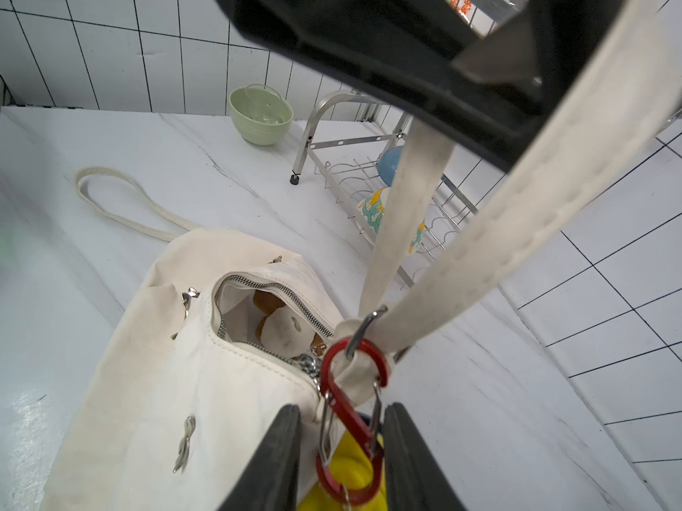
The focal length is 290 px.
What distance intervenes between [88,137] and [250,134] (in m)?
0.236

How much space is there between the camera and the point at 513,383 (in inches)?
17.68

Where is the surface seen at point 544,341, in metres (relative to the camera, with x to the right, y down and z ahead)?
(0.388, 0.153, 0.542)

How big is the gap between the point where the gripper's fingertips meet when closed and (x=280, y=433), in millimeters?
26

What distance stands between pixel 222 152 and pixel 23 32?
29.6 centimetres

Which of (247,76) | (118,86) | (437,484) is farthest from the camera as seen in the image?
(247,76)

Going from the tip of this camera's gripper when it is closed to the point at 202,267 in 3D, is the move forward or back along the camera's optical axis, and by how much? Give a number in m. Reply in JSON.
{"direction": "forward", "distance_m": 0.226}

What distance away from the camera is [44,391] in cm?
26.2

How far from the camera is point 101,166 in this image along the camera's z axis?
0.409 meters

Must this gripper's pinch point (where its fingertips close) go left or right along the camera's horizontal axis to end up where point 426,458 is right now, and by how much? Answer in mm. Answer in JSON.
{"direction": "right", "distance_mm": 20}

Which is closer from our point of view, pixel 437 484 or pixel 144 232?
pixel 437 484

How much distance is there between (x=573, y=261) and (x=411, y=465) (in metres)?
0.567

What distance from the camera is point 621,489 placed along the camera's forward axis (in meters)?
0.412

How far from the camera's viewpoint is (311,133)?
1.512 ft

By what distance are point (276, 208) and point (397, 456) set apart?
1.445 ft

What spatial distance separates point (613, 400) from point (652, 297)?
0.173 meters

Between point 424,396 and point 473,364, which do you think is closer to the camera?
point 424,396

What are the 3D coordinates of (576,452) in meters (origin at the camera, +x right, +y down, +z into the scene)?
(0.347, 0.271, 0.419)

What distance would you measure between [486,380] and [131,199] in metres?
0.571

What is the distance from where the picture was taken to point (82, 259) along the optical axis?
1.101 ft

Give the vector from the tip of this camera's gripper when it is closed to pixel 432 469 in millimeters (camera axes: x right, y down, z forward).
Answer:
(20, -4, -29)

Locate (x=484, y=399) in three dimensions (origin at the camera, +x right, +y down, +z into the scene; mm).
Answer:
(207, 195, 414)

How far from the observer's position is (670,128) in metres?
0.375

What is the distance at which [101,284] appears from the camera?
1.077 ft

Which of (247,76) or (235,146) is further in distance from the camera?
(247,76)

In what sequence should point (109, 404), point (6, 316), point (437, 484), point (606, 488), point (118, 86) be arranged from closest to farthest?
point (437, 484) < point (109, 404) < point (6, 316) < point (606, 488) < point (118, 86)

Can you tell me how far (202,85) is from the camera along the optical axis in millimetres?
573
